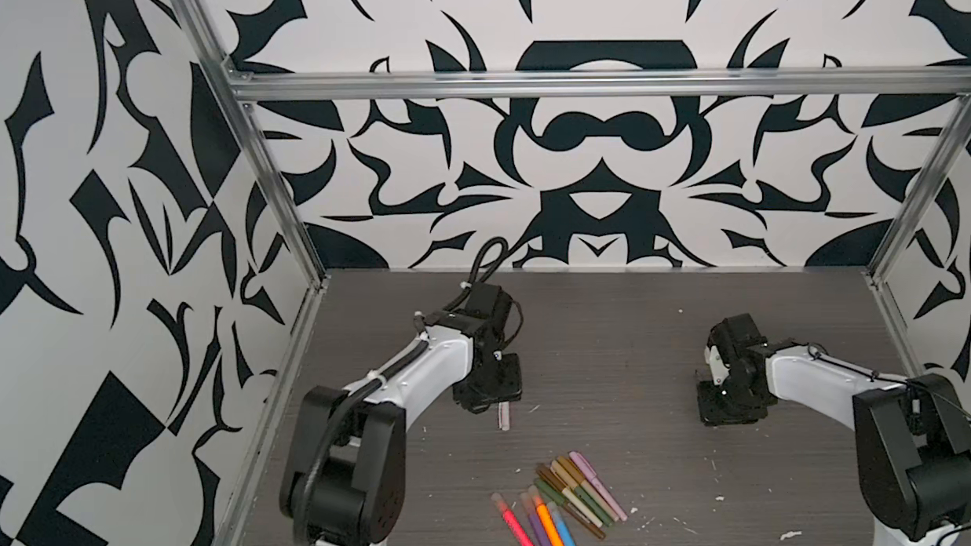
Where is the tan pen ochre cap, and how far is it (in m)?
(560, 458), 0.955 m
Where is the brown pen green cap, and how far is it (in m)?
(554, 496), 0.915 m
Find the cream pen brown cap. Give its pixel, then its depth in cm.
(542, 470), 94.3 cm
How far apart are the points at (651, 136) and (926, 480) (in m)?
0.728
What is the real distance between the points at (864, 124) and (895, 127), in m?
0.055
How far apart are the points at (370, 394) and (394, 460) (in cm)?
6.3
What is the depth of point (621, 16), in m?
0.890
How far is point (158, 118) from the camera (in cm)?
81.4
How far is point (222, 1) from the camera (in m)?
0.871
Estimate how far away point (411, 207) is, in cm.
114.8
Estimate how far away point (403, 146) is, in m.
1.053
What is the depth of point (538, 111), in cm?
101.5
